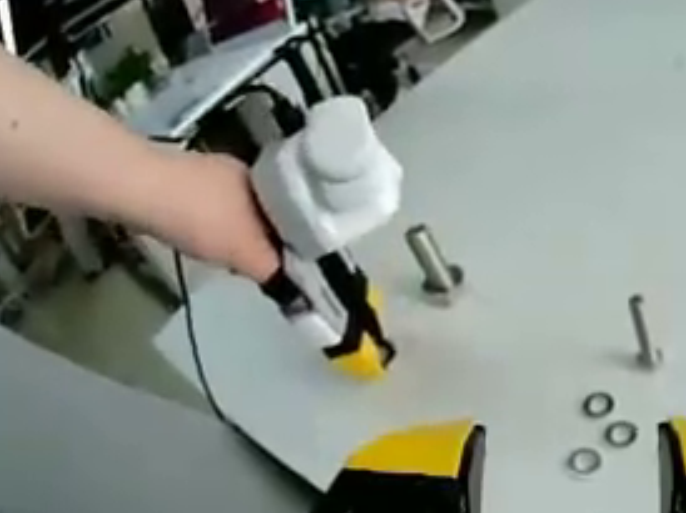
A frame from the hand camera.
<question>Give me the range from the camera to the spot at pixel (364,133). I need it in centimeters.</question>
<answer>Around 27.7 cm.</answer>
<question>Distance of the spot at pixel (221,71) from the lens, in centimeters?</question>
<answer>Looks like 82.5 cm.</answer>
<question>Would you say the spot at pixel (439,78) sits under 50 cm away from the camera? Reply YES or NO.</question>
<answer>NO</answer>
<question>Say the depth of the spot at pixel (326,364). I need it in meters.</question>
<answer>Depth: 0.440 m.</answer>
